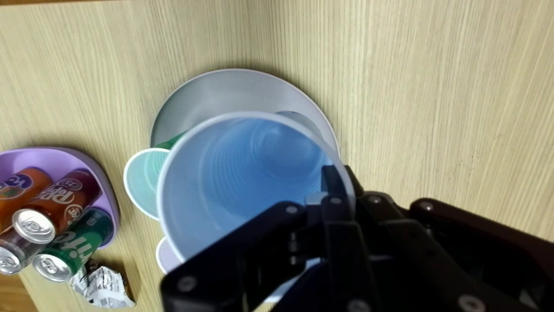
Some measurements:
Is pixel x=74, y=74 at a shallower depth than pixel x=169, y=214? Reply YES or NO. NO.
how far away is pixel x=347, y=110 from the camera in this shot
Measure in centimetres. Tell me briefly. It's 40.3 centimetres away.
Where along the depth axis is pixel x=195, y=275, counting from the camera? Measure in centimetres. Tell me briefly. About 8.8 centimetres.
